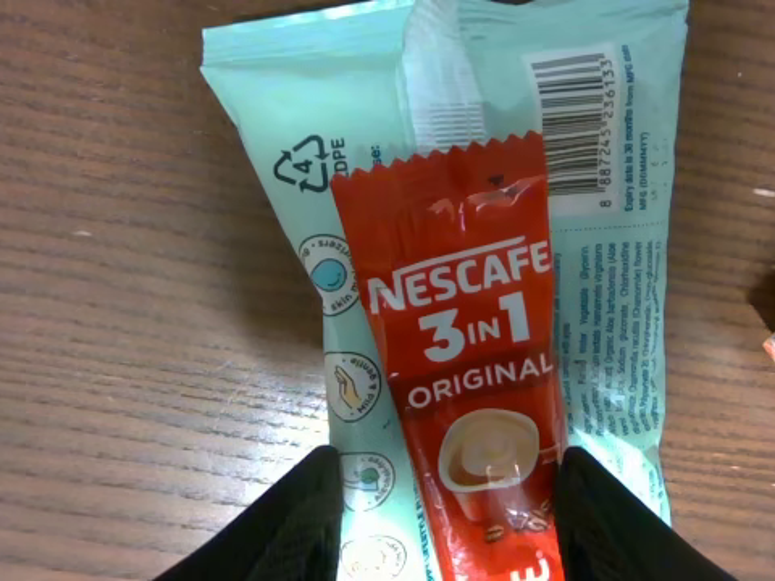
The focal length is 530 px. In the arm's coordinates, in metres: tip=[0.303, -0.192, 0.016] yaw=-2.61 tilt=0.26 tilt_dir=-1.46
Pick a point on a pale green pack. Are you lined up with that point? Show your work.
Pale green pack: at (354, 86)
Where the gripper would land: (437, 477)
Gap right in the picture: about -0.014 m
Gap up in the picture: about 0.067 m
Picture right, in the arm's axes = (cos(yaw), sin(yaw)) = (cos(-2.61), sin(-2.61)) = (-0.862, -0.507)
Picture up, in the arm's axes = (-sin(yaw), cos(yaw)) = (0.507, -0.862)
Move = gap right * picture right + gap up * picture up = -0.014 * (-0.862, -0.507) + 0.067 * (0.507, -0.862) = (0.046, -0.051) m
Goal = tip + move = (0.303, -0.192) + (0.046, -0.051) = (0.349, -0.243) m
Length of the move = sqrt(0.046^2 + (-0.051)^2) = 0.069 m
Lined up (within 0.02 m)? 0.069 >= 0.02, so no
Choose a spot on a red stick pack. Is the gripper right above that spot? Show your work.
Red stick pack: at (444, 212)
Where the gripper would land: (437, 477)
Gap right in the picture: about 0.000 m
Gap up in the picture: about 0.049 m
Picture right, in the arm's axes = (cos(yaw), sin(yaw)) = (cos(-2.61), sin(-2.61)) = (-0.862, -0.507)
Picture up, in the arm's axes = (-sin(yaw), cos(yaw)) = (0.507, -0.862)
Move = gap right * picture right + gap up * picture up = 0.000 * (-0.862, -0.507) + 0.049 * (0.507, -0.862) = (0.025, -0.042) m
Goal = tip + move = (0.303, -0.192) + (0.025, -0.042) = (0.328, -0.234) m
Length of the move = sqrt(0.025^2 + (-0.042)^2) = 0.049 m
Lined up (within 0.02 m)? 0.049 >= 0.02, so no
